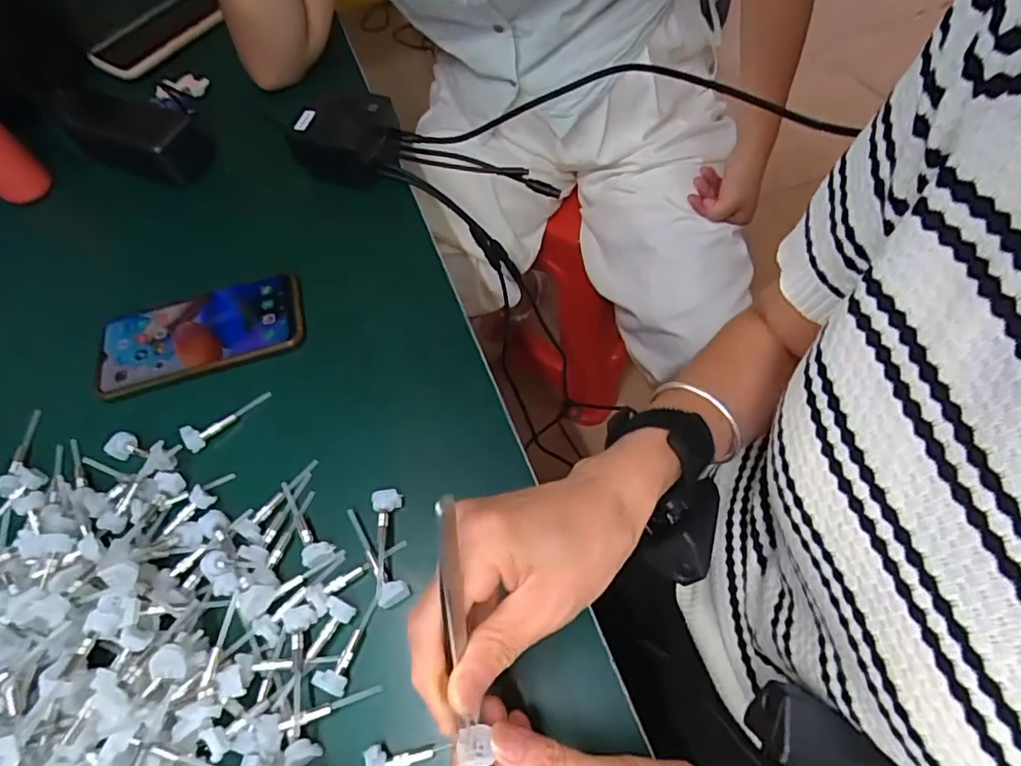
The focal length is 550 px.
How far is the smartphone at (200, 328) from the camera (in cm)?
44.2
